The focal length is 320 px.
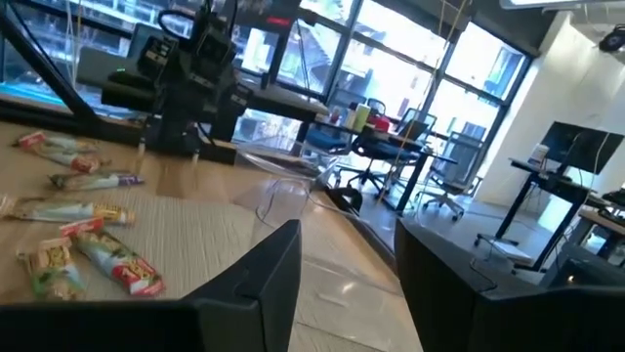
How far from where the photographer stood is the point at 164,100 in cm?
65.3

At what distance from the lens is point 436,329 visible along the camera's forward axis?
7.4 cm

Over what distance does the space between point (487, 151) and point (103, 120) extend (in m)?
4.78

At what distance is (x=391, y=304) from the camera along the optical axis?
44.6 centimetres

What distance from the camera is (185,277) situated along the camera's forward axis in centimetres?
36.2

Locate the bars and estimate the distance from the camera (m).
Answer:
(79,225), 0.355 m

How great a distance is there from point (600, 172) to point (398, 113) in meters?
2.05

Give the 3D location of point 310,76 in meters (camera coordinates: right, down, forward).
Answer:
(-0.088, -1.120, 3.554)

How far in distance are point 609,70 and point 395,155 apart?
3625mm

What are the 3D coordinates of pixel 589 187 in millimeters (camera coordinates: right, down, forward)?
(2430, 95, 2805)

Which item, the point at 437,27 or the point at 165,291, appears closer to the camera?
the point at 165,291

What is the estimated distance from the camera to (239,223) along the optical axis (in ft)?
1.69

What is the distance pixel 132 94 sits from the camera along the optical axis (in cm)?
82.7

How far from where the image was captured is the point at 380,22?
140.64 inches

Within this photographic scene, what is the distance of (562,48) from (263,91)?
4.83 metres

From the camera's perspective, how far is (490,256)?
124.91 inches

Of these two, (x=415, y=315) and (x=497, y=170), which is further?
(x=497, y=170)

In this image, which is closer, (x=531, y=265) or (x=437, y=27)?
(x=531, y=265)
